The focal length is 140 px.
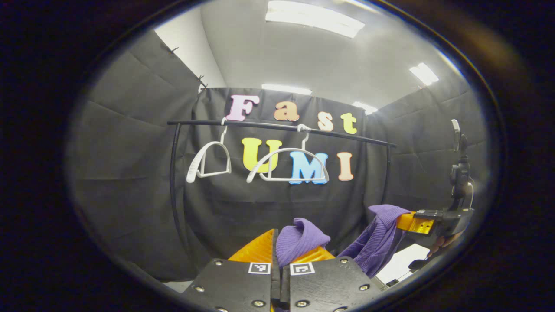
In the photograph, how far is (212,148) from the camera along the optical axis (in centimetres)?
104.5

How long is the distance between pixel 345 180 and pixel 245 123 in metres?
0.985

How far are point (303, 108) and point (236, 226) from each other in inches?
51.88

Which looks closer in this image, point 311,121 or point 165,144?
point 165,144

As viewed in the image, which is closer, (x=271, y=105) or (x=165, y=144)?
(x=165, y=144)

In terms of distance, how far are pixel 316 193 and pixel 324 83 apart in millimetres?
2580

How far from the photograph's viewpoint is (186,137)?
1.014 metres

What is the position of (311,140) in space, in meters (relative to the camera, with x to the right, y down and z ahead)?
(0.286, -0.166, 1.122)

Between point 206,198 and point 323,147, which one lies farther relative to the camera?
point 323,147

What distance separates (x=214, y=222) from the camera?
89.1cm

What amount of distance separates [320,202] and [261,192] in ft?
1.553

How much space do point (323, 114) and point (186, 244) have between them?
1.786 metres

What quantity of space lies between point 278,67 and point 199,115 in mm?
1990

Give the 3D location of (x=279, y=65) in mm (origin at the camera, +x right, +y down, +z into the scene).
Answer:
(33, -1979, 2075)

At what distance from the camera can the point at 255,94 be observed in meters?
1.225

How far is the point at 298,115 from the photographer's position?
4.011ft

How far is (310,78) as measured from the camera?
232.9cm

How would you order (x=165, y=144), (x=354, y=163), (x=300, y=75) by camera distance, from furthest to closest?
(x=300, y=75) → (x=354, y=163) → (x=165, y=144)

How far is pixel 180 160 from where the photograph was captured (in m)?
0.926

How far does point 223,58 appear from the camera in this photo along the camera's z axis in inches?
70.03

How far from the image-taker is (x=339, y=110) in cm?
122.1

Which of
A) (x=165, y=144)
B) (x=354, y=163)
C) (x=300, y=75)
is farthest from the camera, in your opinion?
(x=300, y=75)

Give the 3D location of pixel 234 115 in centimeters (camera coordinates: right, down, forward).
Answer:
(-38.3, -42.9, 114.3)
